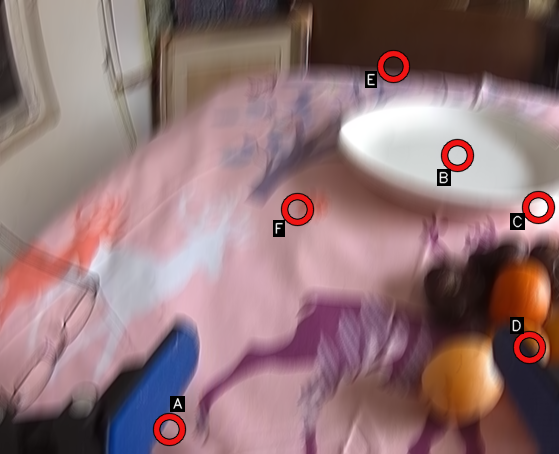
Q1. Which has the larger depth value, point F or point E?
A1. Point E.

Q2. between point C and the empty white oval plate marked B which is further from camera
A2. The empty white oval plate marked B.

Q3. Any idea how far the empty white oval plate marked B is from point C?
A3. Approximately 12.1 centimeters.

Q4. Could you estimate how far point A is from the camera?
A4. Approximately 17.5 centimeters.

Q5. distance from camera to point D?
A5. Approximately 7.8 centimeters.

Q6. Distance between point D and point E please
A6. Approximately 121.0 centimeters.

